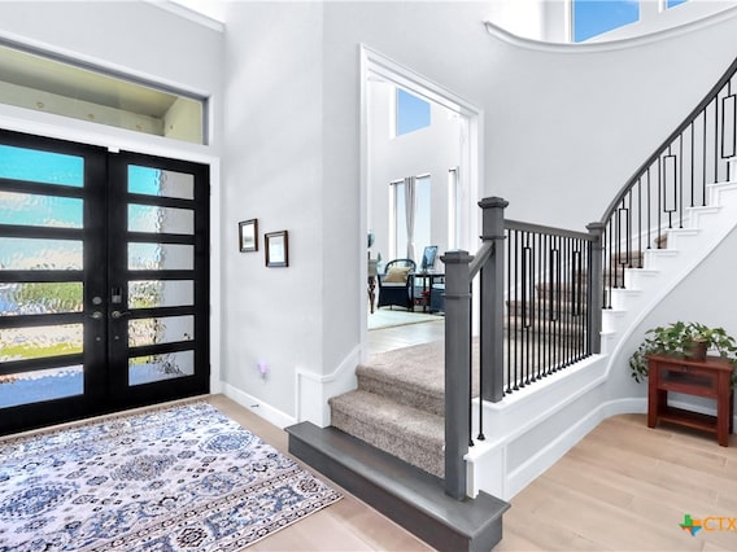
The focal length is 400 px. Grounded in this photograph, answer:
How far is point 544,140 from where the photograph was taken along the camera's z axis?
4799 millimetres

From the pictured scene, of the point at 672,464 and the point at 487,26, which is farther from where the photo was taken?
the point at 487,26

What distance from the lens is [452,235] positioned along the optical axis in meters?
8.35

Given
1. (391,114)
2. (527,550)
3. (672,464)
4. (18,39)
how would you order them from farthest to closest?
(391,114) → (18,39) → (672,464) → (527,550)

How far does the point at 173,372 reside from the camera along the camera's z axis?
3841 millimetres

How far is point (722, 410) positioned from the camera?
2.75 m

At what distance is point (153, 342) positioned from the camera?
12.2 ft

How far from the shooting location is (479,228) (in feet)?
13.7

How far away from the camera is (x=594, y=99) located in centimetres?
485

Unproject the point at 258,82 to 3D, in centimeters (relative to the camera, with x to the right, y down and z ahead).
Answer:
(-93, -164, 341)

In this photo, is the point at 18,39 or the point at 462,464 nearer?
the point at 462,464

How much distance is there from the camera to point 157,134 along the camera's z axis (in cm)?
375

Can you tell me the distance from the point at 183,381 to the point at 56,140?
2302 mm

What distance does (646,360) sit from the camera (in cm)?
323

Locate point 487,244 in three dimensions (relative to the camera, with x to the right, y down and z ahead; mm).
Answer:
(628, -168, 2113)

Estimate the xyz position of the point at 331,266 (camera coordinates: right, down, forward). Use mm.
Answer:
(-260, -68, 2827)

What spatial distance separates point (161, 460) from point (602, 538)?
2553 millimetres

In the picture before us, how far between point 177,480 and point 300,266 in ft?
5.05

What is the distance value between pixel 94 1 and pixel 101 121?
905 mm

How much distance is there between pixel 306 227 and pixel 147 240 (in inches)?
69.0

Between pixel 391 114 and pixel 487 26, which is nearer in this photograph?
pixel 487 26

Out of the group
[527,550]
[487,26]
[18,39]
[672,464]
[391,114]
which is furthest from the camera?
[391,114]

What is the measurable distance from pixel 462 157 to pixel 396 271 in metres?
3.62
